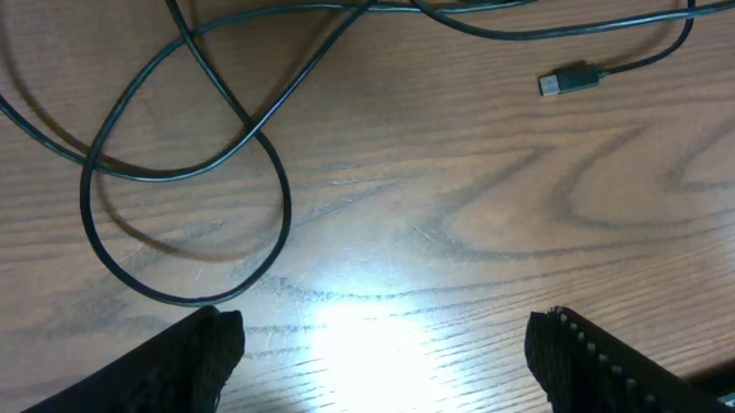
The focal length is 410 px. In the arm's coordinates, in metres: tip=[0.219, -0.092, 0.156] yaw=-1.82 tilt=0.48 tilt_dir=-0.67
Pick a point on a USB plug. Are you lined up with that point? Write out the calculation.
USB plug: pixel (572, 80)
Where the gripper would land: (330, 233)
Offset right in the picture ≈ 0.160 m
Offset up in the picture ≈ 0.103 m
Picture right, in the arm's axes = (cos(yaw), sin(yaw)) = (cos(-1.82), sin(-1.82)) = (-0.247, -0.969)
Picture up, in the arm's axes = (-sin(yaw), cos(yaw)) = (0.969, -0.247)
Move = offset right × picture right + offset up × picture up = 0.160 × (-0.247, -0.969) + 0.103 × (0.969, -0.247) = (0.060, -0.180) m
New position = tip + move = (0.219, -0.092) + (0.060, -0.180) = (0.279, -0.272) m
Length of the move = √(0.060² + (-0.180)²) = 0.190 m
Lined up (within 0.02 m)? 0.190 ≥ 0.02, so no
